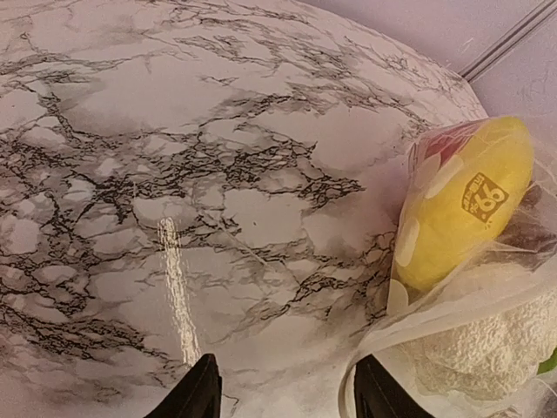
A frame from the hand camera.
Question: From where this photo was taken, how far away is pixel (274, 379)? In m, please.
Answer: 0.156

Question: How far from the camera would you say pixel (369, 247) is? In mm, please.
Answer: 226

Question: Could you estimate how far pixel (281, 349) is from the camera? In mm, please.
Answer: 165

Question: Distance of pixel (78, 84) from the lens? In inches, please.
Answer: 6.6

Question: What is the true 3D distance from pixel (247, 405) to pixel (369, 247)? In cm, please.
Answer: 14.7

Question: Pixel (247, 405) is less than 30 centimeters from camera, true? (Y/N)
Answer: Y.

